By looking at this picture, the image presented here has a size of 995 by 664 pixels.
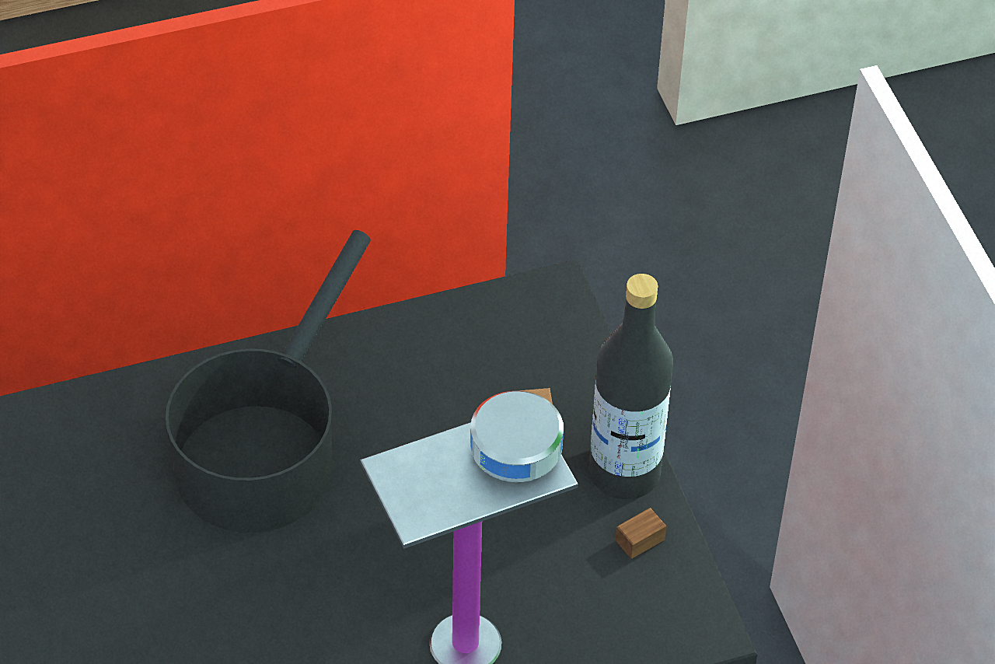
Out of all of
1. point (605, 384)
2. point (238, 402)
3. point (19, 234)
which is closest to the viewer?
point (605, 384)

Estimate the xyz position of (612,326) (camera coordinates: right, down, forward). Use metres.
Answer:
(0.171, -0.009, 4.034)

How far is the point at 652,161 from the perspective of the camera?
424.7 cm

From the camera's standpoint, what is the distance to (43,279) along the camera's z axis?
3.185 m

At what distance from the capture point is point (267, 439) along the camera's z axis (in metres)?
2.862

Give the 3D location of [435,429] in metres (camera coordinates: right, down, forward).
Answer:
(-0.066, 0.104, 2.880)

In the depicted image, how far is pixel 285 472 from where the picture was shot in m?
2.723

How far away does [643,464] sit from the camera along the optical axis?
2.785 meters

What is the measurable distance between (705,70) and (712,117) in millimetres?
113

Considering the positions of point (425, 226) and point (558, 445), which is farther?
point (425, 226)

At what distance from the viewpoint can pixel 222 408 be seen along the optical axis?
2879 millimetres

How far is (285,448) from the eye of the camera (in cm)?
285.5

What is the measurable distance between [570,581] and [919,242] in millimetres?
538

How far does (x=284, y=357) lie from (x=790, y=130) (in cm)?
166.6

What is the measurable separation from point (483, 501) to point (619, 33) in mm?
2079

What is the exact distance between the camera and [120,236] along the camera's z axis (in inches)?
124.83
